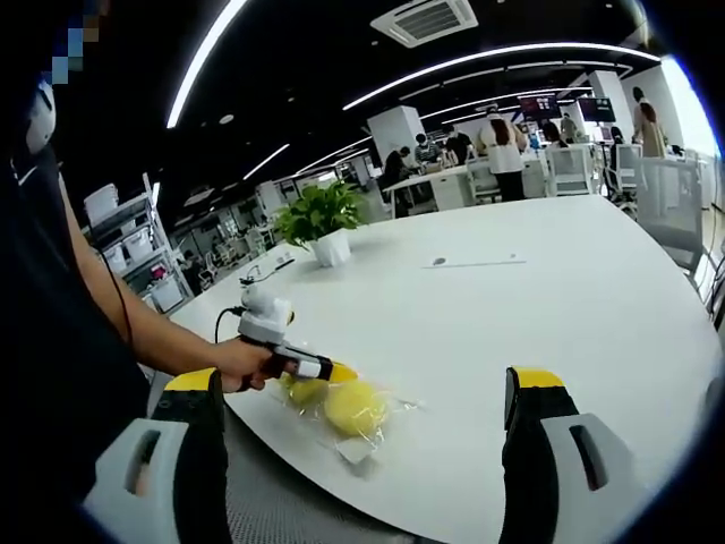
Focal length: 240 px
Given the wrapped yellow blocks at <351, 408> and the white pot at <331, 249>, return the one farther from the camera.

white pot

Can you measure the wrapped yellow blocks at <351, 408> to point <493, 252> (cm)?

53.7

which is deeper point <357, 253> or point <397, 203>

point <397, 203>

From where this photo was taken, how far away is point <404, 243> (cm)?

89.9

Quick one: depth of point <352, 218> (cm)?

90.2

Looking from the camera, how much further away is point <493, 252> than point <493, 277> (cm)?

10.3

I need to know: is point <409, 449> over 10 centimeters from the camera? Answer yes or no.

yes

